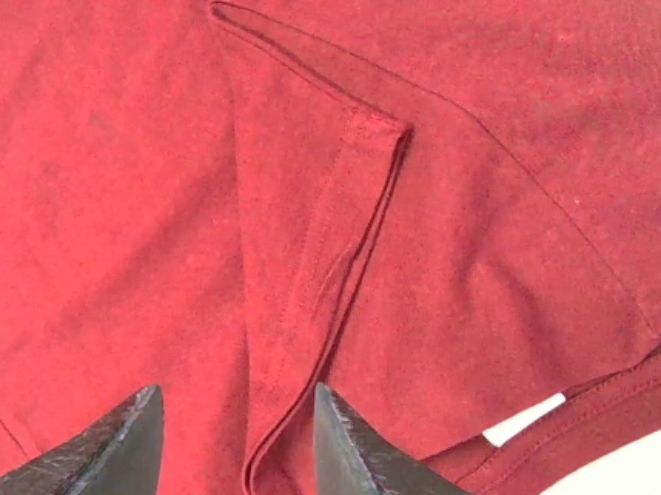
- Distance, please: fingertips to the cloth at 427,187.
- about 5.3 inches
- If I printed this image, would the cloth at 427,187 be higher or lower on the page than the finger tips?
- higher
